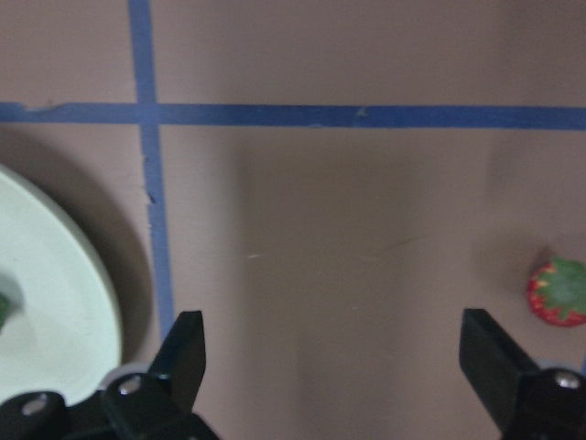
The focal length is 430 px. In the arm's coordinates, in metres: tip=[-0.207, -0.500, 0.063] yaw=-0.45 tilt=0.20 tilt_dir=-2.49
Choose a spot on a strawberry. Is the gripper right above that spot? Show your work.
Strawberry: at (556, 288)
Spot straight below the gripper: (336, 248)
Gap right in the image ≈ 0.099 m
Gap up in the image ≈ -0.008 m
Image right, in the arm's axes = (cos(yaw), sin(yaw)) = (cos(-0.45), sin(-0.45)) = (0.900, -0.435)
Image up, in the arm's axes = (-sin(yaw), cos(yaw)) = (0.435, 0.900)
Move = gap right · image right + gap up · image up = 0.099 · (0.900, -0.435) + (-0.008) · (0.435, 0.900) = (0.086, -0.050) m
New position = tip + move = (-0.207, -0.500) + (0.086, -0.050) = (-0.121, -0.550) m
Distance to move = √(0.086² + (-0.050)²) = 0.099 m
Lined up (within 0.02 m)? 0.099 ≥ 0.02, so no
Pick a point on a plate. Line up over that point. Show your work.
Plate: at (61, 332)
Spot straight below the gripper: (336, 248)
Gap right in the image ≈ -0.156 m
Gap up in the image ≈ -0.052 m
Image right, in the arm's axes = (cos(yaw), sin(yaw)) = (cos(-0.45), sin(-0.45)) = (0.900, -0.435)
Image up, in the arm's axes = (-sin(yaw), cos(yaw)) = (0.435, 0.900)
Move = gap right · image right + gap up · image up = -0.156 · (0.900, -0.435) + (-0.052) · (0.435, 0.900) = (-0.163, 0.021) m
New position = tip + move = (-0.207, -0.500) + (-0.163, 0.021) = (-0.370, -0.479) m
Distance to move = √((-0.163)² + 0.021²) = 0.164 m
Lined up before moving (within 0.02 m)? 0.164 ≥ 0.02, so no
